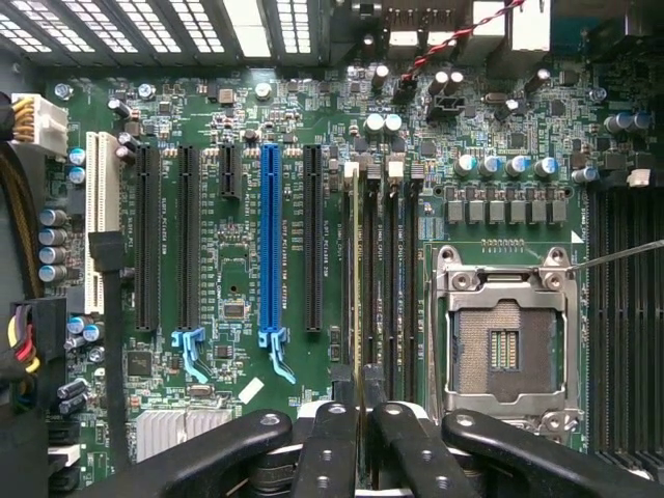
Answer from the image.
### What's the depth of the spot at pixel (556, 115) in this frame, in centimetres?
Roughly 20.9 centimetres from the viewpoint.

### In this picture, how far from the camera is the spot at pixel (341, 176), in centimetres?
It's 20.7 centimetres away.

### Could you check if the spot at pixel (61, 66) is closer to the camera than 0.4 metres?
Yes.

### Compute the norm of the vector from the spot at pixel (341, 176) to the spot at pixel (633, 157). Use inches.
It's about 6.0 inches.

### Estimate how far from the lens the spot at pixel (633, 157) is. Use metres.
I'd say 0.209 metres.

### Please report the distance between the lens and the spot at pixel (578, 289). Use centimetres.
20.9 centimetres.

